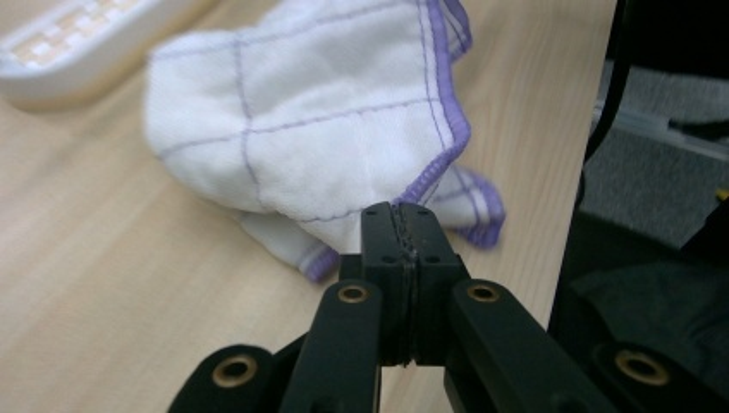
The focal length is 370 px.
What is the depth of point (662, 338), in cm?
24.7
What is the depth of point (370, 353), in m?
0.054
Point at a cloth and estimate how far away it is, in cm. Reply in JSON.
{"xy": [305, 121], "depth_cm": 15.5}
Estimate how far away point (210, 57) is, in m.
0.161
